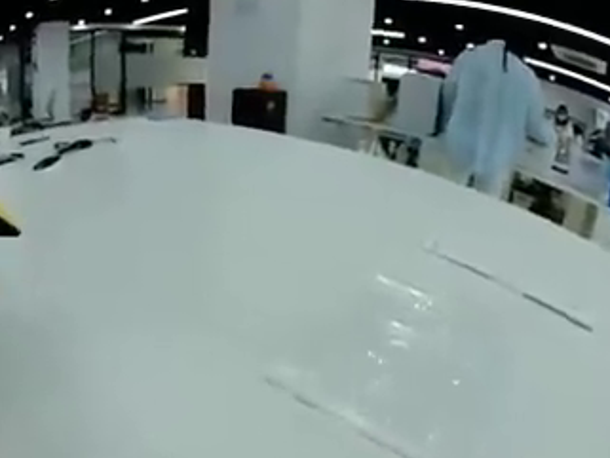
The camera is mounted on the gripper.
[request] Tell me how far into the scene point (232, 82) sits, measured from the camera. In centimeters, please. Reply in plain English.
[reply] From the lens, point (232, 82) is about 328 centimetres away.
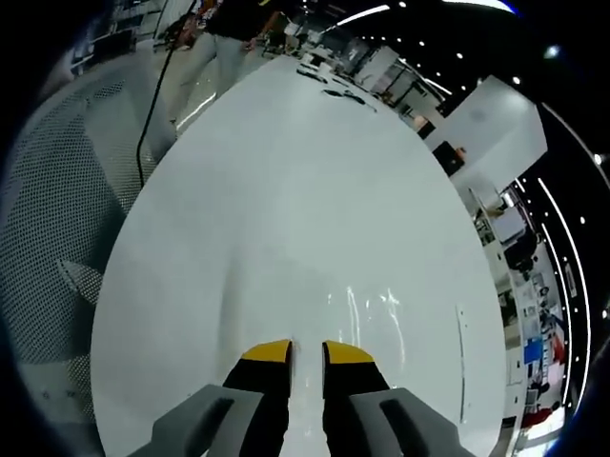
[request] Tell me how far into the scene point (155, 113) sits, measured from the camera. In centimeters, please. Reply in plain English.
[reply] From the lens, point (155, 113) is about 17 centimetres away.
